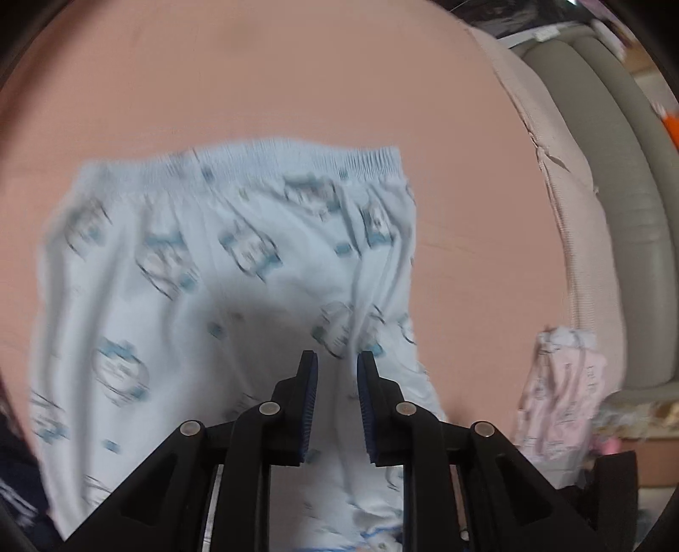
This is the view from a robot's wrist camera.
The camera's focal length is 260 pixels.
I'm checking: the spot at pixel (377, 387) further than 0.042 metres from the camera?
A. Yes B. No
A. Yes

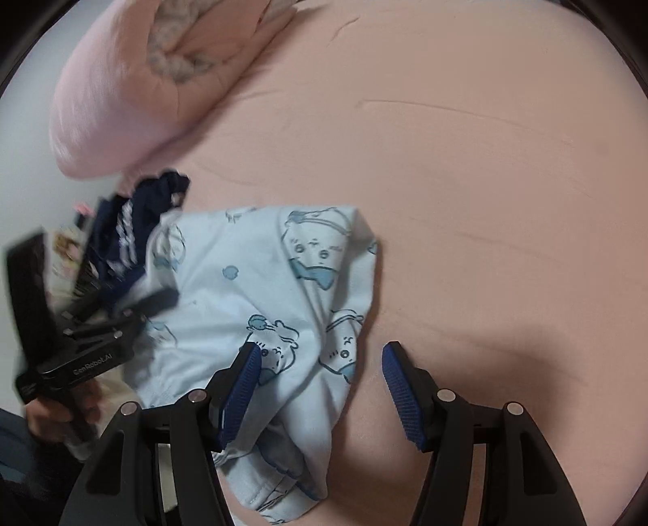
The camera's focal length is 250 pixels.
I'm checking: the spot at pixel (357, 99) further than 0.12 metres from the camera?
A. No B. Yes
B. Yes

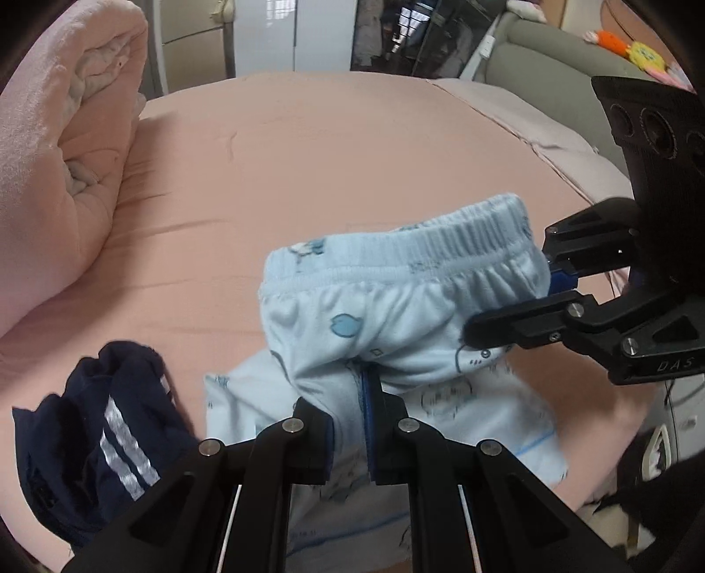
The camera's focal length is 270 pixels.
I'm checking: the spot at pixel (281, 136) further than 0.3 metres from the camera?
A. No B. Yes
B. Yes

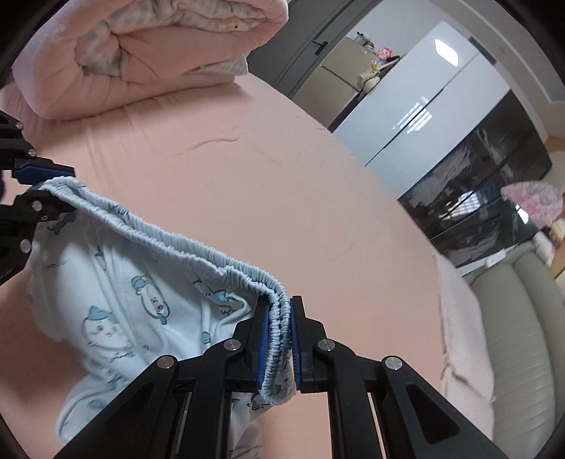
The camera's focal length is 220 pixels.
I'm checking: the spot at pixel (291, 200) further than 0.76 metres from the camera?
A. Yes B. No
B. No

